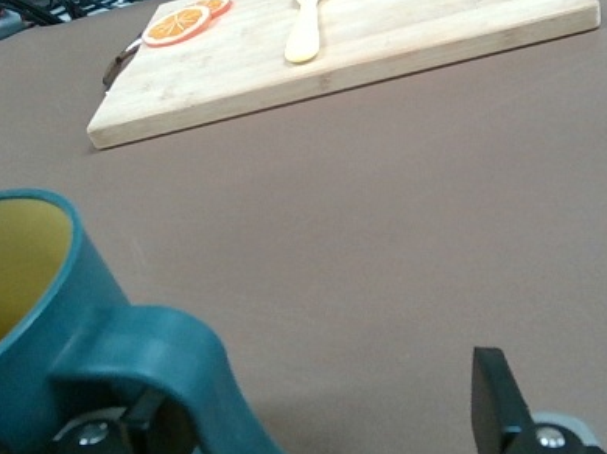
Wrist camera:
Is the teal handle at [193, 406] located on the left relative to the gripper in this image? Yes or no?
yes
